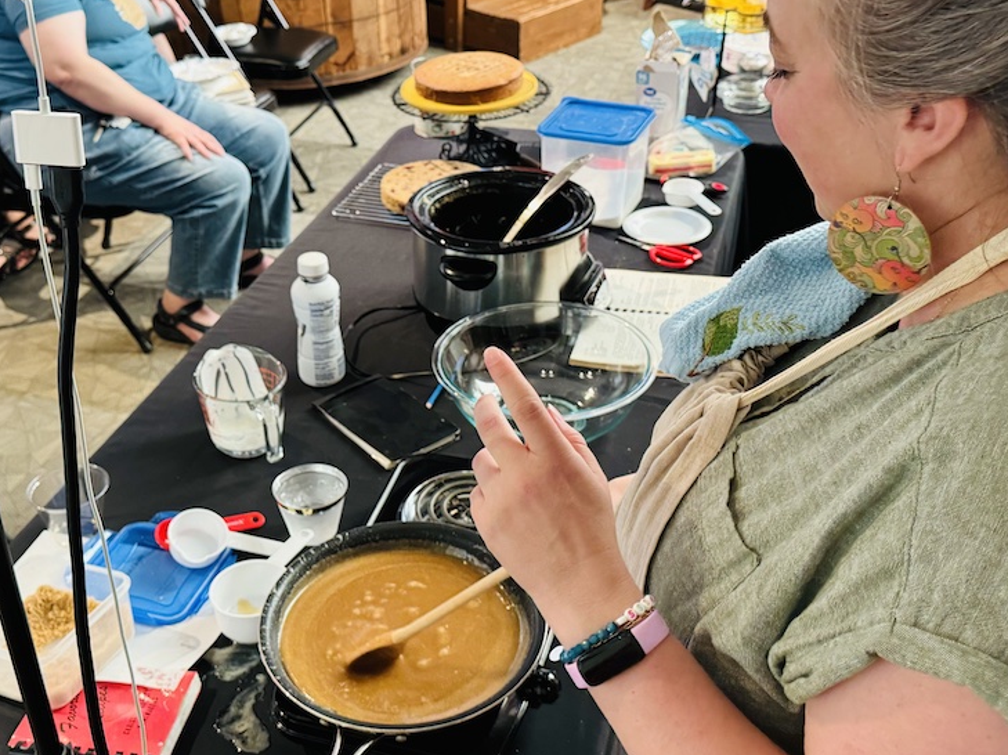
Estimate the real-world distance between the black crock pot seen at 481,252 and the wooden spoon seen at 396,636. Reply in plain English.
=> About 59 cm.
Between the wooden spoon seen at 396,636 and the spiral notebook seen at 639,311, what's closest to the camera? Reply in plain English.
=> the wooden spoon
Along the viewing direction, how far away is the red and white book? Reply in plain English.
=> The depth is 130 cm.
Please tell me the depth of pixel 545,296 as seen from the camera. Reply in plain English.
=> About 177 cm from the camera.
